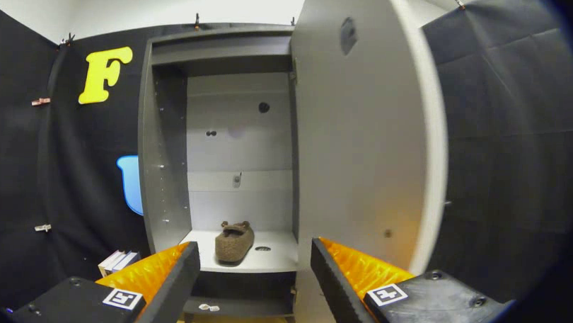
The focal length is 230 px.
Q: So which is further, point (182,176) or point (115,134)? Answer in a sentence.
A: Of the pair point (182,176) and point (115,134), the one farther out is point (115,134).
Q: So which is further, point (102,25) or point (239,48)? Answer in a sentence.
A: Of the pair point (102,25) and point (239,48), the one farther out is point (102,25).
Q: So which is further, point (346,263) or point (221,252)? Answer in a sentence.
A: Of the pair point (346,263) and point (221,252), the one farther out is point (221,252).
